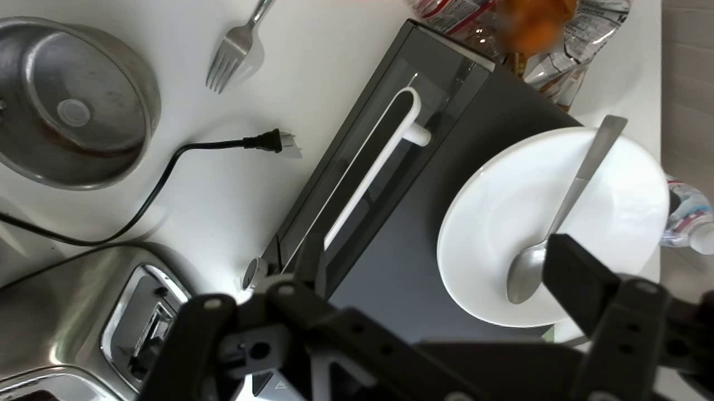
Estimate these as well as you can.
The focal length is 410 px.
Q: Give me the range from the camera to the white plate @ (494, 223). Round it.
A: Roughly 30 cm.
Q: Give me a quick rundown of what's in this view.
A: A white counter holds a metal pot, a fork, a black power cord with its plug loose, and part of a steel sink. In the middle is a dark grey boxy appliance with a long pale handle, and a white dish with a spoon in it sits on top. Clear plastic packaging or bottles are at the top right, and black gripper parts cover the bottom edge.
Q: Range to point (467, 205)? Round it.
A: Roughly 28 cm.
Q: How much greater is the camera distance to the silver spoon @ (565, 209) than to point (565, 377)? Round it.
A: Roughly 22 cm.
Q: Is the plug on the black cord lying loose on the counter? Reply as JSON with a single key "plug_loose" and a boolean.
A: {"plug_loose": true}
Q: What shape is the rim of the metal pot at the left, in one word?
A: Round
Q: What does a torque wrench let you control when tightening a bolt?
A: How much torque is applied
